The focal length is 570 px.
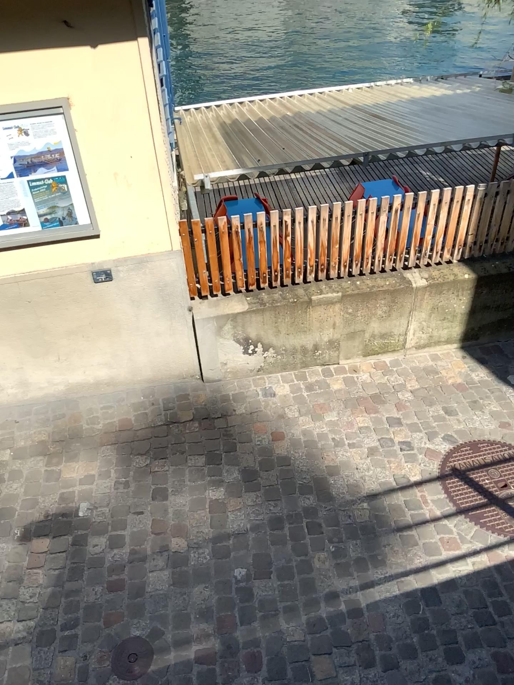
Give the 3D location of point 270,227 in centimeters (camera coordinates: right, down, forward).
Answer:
(8, -70, 351)

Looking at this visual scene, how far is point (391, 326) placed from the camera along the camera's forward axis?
13.5ft

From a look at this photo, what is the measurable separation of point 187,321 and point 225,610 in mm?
1754

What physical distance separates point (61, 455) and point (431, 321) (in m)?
2.70

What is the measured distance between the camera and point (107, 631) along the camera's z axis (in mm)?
2678

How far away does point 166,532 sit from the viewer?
123 inches

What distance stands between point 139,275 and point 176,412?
975 mm

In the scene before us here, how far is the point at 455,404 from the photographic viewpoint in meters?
3.96

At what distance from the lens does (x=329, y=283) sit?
150 inches

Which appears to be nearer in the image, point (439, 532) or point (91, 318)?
point (439, 532)

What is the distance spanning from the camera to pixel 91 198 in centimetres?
313

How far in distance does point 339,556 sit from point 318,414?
109cm

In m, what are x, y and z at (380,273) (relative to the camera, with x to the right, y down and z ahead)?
(0.83, -0.46, 3.88)

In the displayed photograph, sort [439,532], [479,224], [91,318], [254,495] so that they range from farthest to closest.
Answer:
[479,224] > [91,318] > [254,495] > [439,532]

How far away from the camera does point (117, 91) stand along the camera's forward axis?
112 inches

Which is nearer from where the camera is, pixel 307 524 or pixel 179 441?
pixel 307 524

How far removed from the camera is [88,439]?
3.66 metres

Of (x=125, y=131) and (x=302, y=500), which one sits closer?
(x=125, y=131)

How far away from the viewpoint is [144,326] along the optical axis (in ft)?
12.1

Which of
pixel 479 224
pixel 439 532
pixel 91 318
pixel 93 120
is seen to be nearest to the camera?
pixel 93 120

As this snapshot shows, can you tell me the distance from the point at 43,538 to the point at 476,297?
10.7ft

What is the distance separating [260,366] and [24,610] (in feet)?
6.78

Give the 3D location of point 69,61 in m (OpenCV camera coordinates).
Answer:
(-0.90, -1.34, 2.73)
